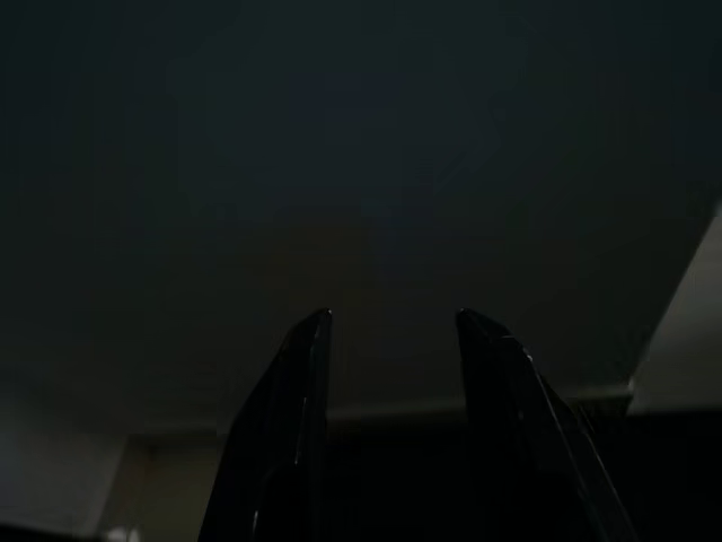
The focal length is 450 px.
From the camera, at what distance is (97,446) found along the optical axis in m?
0.853

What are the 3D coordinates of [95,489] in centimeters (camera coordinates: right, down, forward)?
(-50.2, 40.8, 85.0)

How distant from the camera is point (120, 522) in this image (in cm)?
87.5

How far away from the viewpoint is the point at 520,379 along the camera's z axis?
7.9cm

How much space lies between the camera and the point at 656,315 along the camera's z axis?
0.549 m

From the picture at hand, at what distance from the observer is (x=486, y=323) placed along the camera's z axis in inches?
4.07

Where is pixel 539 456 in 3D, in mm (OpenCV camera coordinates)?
(26, 27, 66)

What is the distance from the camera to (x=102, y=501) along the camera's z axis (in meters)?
0.860

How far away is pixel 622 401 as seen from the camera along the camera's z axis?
75.1 centimetres

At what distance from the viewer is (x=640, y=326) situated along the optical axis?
0.567 metres

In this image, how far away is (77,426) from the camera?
2.689 feet
